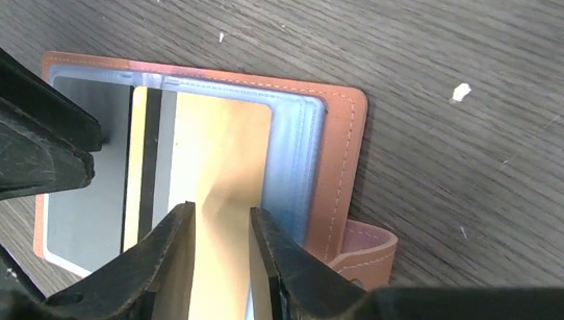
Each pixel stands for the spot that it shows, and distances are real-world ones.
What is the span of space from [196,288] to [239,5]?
10.3 cm

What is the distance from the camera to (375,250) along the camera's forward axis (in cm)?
13.5

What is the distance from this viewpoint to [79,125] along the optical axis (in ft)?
0.567

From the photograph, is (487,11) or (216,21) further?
(216,21)

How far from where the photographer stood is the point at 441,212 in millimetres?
131

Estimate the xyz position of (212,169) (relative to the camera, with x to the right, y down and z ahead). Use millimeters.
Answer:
(-25, 3, 157)

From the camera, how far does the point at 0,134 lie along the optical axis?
0.465 ft

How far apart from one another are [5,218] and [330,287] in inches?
9.37

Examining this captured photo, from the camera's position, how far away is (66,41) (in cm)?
20.1

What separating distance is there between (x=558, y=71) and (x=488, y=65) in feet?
0.049

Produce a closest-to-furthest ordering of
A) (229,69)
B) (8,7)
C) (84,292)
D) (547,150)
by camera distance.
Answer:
(84,292) < (547,150) < (229,69) < (8,7)

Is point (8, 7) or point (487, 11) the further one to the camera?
point (8, 7)

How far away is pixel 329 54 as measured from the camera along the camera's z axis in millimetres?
141

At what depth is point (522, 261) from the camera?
12.3 cm

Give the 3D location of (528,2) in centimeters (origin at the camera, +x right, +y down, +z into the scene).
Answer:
(5.9, -3.8, 11.6)

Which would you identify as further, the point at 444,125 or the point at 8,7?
the point at 8,7

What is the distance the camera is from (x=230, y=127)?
0.151 meters

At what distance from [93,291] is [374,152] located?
0.091m

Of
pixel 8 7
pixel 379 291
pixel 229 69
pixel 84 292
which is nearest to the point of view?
pixel 379 291

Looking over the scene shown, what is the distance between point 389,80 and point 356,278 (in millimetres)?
58

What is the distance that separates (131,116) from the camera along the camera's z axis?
0.567ft

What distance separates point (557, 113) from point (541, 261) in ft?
0.121

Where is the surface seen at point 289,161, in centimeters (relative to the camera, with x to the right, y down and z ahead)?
(0.2, 0.0, 14.3)
